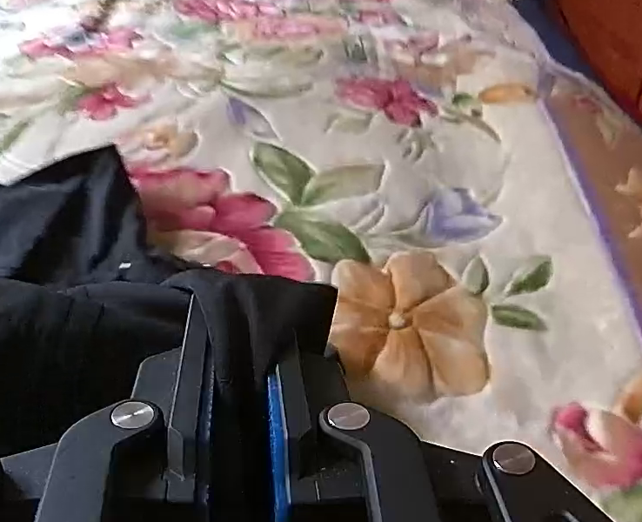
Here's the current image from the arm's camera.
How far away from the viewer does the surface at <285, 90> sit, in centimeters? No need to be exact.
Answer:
67 cm
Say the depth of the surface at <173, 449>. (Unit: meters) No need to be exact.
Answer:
0.08 m
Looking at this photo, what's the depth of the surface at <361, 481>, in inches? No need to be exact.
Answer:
3 in
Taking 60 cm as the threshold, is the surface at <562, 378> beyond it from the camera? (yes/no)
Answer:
No
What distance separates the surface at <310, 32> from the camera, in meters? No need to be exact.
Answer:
0.86 m
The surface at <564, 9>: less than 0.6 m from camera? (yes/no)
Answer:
No
